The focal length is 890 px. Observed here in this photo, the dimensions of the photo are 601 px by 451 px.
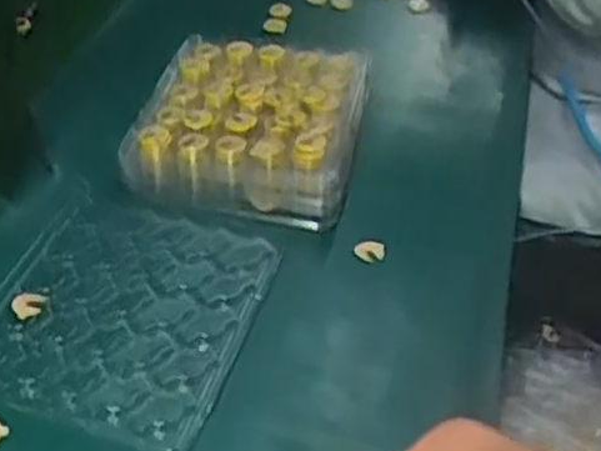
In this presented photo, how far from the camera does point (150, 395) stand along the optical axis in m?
0.462

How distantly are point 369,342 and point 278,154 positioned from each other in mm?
132

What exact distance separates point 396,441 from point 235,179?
200 mm

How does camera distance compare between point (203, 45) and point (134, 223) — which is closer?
point (134, 223)

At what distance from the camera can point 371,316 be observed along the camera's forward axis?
530mm

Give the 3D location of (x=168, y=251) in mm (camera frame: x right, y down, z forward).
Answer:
(-80, 16, 537)

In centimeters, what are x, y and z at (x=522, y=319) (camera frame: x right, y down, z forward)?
(20.3, 8.6, 84.5)

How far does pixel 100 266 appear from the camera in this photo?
53.2cm

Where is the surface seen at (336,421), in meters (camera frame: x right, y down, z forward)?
(0.018, 0.099, 0.458)

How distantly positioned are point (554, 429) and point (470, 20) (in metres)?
0.355

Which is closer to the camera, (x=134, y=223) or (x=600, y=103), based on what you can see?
(x=134, y=223)

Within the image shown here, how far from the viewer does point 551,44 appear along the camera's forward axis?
0.850 meters

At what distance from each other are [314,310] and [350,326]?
23 millimetres

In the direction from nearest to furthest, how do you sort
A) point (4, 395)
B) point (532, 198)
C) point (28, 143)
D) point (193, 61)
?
point (4, 395)
point (28, 143)
point (193, 61)
point (532, 198)

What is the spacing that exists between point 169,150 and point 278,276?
116 mm

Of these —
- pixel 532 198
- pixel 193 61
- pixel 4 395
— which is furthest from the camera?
pixel 532 198

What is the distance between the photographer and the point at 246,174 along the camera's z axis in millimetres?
569

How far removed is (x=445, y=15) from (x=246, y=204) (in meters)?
0.335

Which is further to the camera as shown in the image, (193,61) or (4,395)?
(193,61)

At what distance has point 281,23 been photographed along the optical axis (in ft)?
2.579

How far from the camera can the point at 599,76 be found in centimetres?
87.4

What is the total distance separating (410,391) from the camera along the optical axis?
495mm

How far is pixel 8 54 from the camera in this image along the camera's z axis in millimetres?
524
